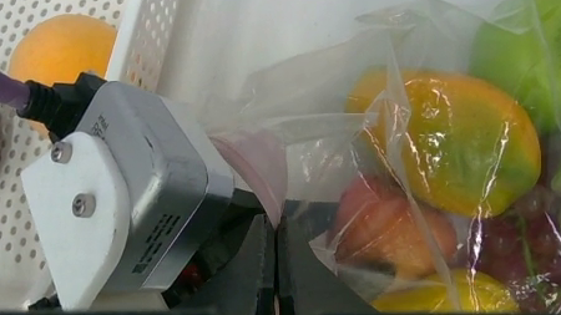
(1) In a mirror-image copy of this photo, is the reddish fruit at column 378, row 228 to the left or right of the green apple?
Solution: right
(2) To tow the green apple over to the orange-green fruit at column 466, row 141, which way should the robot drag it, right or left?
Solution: left
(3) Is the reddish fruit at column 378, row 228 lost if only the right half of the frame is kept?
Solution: no
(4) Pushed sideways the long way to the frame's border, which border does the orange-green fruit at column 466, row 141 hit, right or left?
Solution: left
